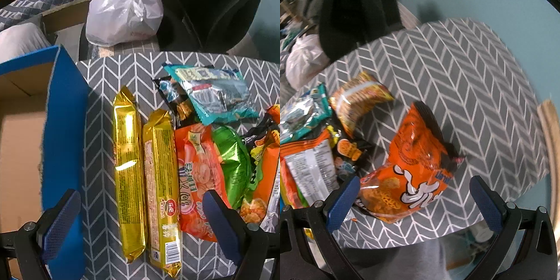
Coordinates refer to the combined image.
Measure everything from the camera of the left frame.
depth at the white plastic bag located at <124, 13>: 0.404 metres
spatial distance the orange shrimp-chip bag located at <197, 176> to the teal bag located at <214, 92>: 0.115 metres
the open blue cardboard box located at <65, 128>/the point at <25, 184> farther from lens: The point at <25, 184>
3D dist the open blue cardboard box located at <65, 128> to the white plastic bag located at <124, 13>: 0.426 metres
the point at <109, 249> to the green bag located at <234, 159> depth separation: 0.033 metres
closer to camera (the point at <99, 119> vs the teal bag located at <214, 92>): The teal bag located at <214, 92>
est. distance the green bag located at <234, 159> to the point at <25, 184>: 0.301 metres
